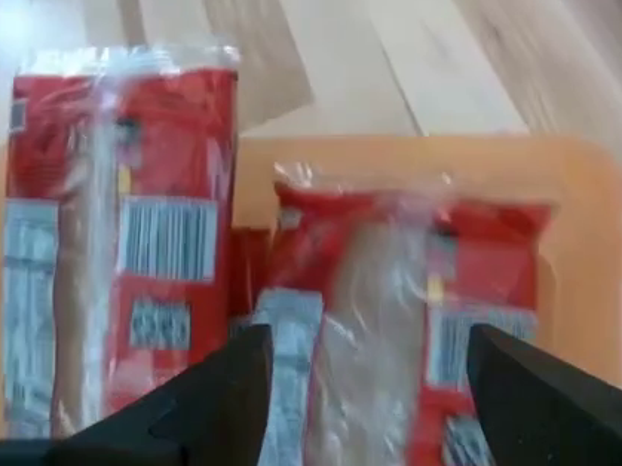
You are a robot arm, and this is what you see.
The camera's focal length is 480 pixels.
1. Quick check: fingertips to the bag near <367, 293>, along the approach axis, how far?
Close to 0.051 m.
